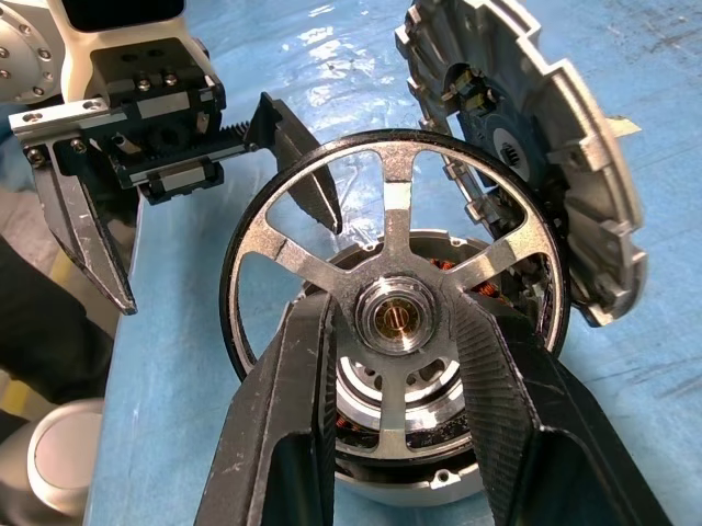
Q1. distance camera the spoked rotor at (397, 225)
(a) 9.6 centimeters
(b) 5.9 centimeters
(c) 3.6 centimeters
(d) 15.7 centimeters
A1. a

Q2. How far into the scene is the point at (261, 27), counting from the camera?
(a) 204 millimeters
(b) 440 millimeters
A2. b

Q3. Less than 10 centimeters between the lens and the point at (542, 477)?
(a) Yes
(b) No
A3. a

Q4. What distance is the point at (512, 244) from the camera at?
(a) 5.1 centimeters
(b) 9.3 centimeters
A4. b

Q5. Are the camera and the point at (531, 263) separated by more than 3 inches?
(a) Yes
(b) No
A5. a

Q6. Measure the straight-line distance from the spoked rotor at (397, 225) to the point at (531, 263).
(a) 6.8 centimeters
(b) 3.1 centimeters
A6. b

